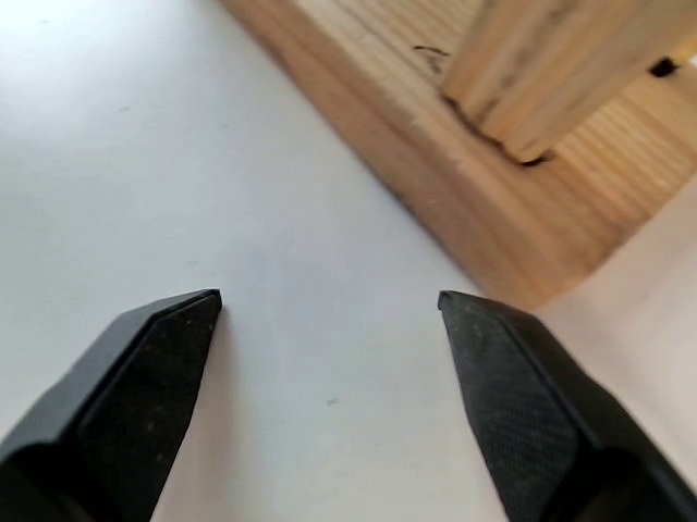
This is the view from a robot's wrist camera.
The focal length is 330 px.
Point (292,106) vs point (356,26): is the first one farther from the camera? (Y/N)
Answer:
Y
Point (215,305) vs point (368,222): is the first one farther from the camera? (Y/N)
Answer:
N
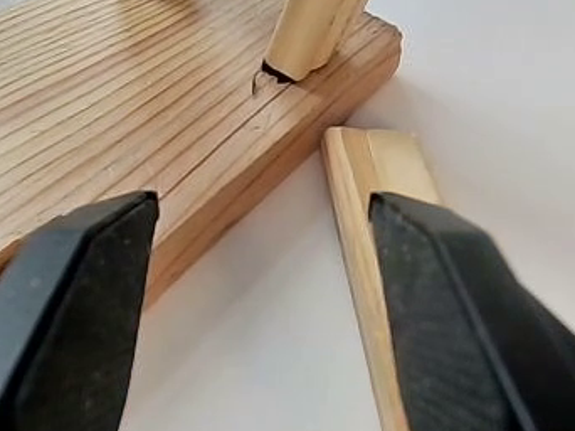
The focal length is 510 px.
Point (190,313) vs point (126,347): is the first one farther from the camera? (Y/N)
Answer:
Y
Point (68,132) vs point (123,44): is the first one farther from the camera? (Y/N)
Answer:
N
